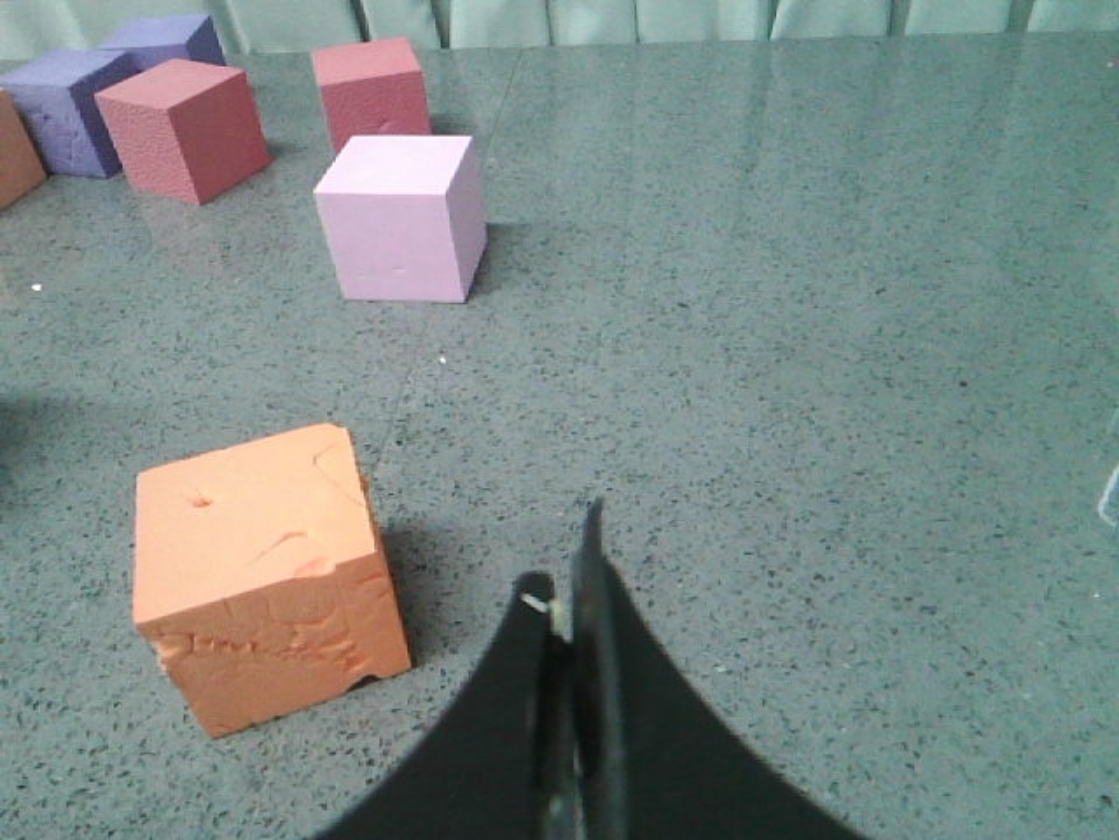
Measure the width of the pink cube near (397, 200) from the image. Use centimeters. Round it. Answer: 8 cm
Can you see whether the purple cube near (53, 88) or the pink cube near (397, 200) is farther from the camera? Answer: the purple cube
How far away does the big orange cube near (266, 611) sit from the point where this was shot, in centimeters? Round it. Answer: 24 cm
